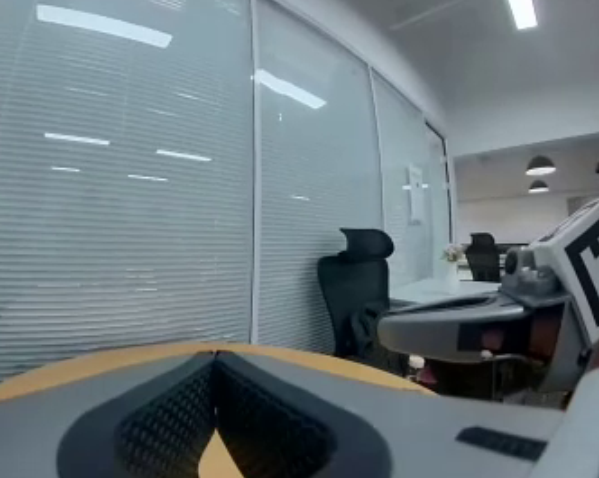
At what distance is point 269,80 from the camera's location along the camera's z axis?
1125mm

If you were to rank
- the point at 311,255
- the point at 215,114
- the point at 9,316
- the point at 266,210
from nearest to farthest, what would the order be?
the point at 9,316 → the point at 215,114 → the point at 266,210 → the point at 311,255

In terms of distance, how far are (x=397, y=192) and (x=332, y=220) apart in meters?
0.851

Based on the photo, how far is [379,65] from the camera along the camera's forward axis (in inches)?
79.27

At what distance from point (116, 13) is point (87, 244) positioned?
0.834m

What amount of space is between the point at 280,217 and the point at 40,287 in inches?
36.10

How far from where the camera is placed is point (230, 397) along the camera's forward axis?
92mm

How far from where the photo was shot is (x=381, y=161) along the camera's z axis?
185.5 cm

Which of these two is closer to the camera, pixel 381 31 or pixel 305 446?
pixel 305 446

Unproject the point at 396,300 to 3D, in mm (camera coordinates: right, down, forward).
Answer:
(555, 345, 1589)

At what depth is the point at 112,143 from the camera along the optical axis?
662 mm

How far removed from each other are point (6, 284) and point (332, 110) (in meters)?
1.640

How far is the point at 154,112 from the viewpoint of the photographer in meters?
0.756

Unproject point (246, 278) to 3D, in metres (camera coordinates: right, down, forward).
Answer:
(-0.201, 0.156, 1.040)

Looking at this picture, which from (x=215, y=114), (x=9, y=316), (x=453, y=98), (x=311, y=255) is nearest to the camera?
(x=9, y=316)

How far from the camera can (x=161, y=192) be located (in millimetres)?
786

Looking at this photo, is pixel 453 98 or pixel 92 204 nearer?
pixel 92 204

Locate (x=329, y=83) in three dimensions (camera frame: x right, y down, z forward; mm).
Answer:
(208, -874, 1464)

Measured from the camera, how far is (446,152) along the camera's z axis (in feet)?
10.740

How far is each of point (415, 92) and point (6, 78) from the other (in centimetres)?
311.2

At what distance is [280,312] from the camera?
3.820 feet

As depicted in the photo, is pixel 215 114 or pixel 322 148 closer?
pixel 215 114

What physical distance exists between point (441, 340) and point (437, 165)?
10.702ft
